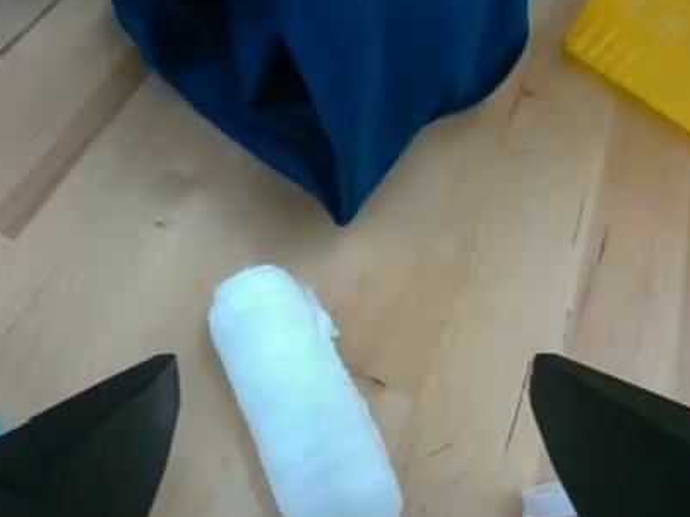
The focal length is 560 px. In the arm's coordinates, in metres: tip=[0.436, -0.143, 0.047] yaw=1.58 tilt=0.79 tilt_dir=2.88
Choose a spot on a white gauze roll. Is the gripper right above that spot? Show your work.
White gauze roll: pixel (303, 413)
Where the gripper would land: (312, 406)
Error right in the image ≈ -0.002 m
Error up in the image ≈ -0.001 m
Image right, in the arm's axes = (cos(yaw), sin(yaw)) = (cos(1.58), sin(1.58)) = (-0.009, 1.000)
Image up, in the arm's axes = (-sin(yaw), cos(yaw)) = (-1.000, -0.009)
Move = error right * image right + error up * image up = -0.002 * (-0.009, 1.000) + (-0.001) * (-1.000, -0.009) = (0.001, -0.002) m
Target = tip + move = (0.436, -0.143) + (0.001, -0.002) = (0.437, -0.145) m
Length of the move = sqrt(0.001^2 + (-0.002)^2) = 0.002 m
Lined up (within 0.02 m)? 0.002 < 0.02, so yes
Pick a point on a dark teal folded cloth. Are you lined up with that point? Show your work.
Dark teal folded cloth: pixel (321, 59)
Where the gripper would land: (312, 406)
Error right in the image ≈ -0.005 m
Error up in the image ≈ 0.090 m
Image right, in the arm's axes = (cos(yaw), sin(yaw)) = (cos(1.58), sin(1.58)) = (-0.009, 1.000)
Image up, in the arm's axes = (-sin(yaw), cos(yaw)) = (-1.000, -0.009)
Move = error right * image right + error up * image up = -0.005 * (-0.009, 1.000) + 0.090 * (-1.000, -0.009) = (-0.090, -0.006) m
Target = tip + move = (0.436, -0.143) + (-0.090, -0.006) = (0.346, -0.149) m
Length of the move = sqrt((-0.090)^2 + (-0.006)^2) = 0.090 m
Lined up (within 0.02 m)? 0.090 >= 0.02, so no
